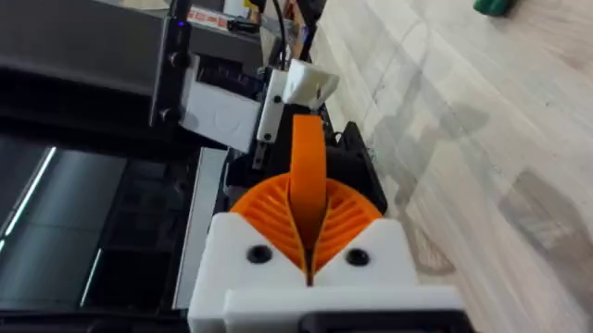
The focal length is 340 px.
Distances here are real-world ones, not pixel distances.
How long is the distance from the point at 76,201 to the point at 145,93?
4.748 ft

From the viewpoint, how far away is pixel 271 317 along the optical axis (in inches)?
4.12

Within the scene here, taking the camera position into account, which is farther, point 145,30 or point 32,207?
point 32,207

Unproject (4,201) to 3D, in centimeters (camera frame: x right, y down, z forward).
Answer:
(-285.1, 38.3, 326.0)

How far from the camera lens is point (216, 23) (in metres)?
3.035

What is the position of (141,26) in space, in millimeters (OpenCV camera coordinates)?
(-1317, -1121, 2802)

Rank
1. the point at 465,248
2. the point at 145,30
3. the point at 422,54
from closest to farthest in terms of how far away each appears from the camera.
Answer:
the point at 465,248 < the point at 422,54 < the point at 145,30

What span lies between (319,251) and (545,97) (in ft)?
0.761

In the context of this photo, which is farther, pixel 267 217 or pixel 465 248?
pixel 465 248

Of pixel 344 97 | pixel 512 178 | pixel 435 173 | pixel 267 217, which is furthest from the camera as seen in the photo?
pixel 344 97

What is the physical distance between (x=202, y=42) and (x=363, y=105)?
108.89 inches

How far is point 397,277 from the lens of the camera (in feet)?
0.423

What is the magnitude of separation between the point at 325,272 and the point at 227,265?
0.038 m

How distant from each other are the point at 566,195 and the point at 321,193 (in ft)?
0.615

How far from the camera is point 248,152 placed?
14.36 inches

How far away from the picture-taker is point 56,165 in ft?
12.385

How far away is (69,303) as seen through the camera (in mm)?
3032

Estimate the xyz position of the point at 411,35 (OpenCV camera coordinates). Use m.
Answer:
(0.151, -0.172, 0.461)

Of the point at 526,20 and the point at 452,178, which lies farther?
the point at 452,178

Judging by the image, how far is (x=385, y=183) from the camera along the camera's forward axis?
46.3 centimetres

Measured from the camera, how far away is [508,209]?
10.97 inches

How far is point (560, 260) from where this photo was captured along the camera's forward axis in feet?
0.767

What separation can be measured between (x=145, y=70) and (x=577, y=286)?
3.376 metres
